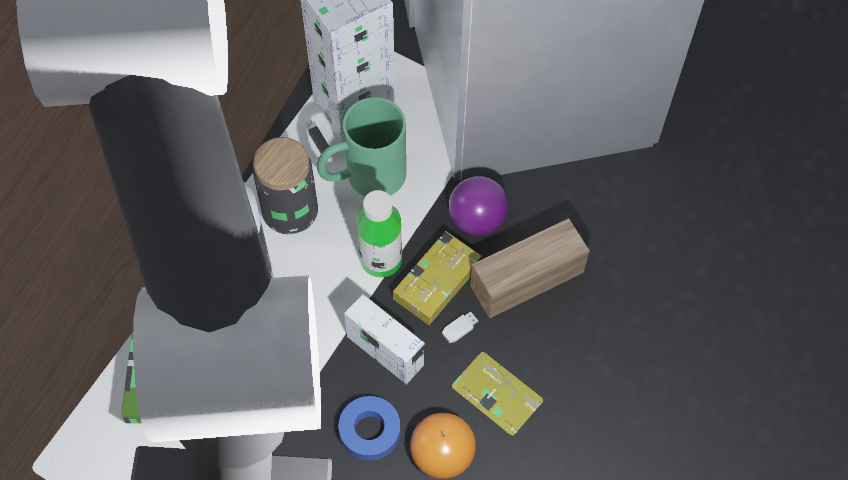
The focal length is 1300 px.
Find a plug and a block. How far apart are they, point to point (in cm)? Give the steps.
Plug: pixel (459, 327), depth ≈ 142.2 cm
Block: pixel (529, 268), depth ≈ 140.0 cm
Gap across the image ≈ 9.9 cm
Depth gap = 142.2 - 140.0 = 2.2 cm
Straight-line distance = √(gap across the image² + depth gap²) = √(9.9² + 2.2²) = 10.1 cm
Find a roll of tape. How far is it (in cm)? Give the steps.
Location: (361, 412)
Opposite edges: (369, 396), (369, 460)
Size in the image = 460 - 396 = 64 px
True size ≈ 6.8 cm
Depth = focal length × true size / size in the image = 1300 × 6.8 / 64 = 138.1 cm
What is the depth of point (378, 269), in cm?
143.5
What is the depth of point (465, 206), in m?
1.430
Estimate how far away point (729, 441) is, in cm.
137.4
